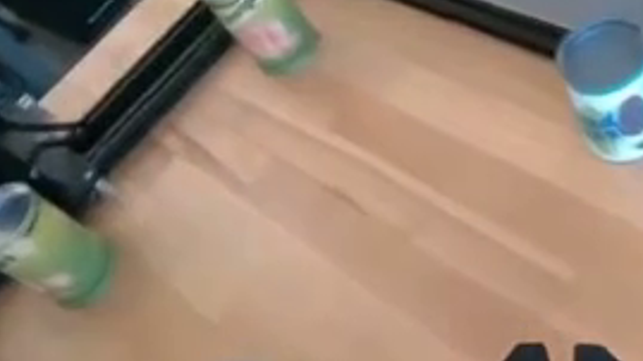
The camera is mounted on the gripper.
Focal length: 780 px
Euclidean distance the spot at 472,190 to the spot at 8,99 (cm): 192.8
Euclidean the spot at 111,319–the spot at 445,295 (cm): 31.1
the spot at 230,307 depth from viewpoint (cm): 64.8
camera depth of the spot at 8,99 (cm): 227.4
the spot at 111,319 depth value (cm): 70.8
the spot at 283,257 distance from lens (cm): 64.9
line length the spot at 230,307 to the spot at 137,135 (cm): 26.1
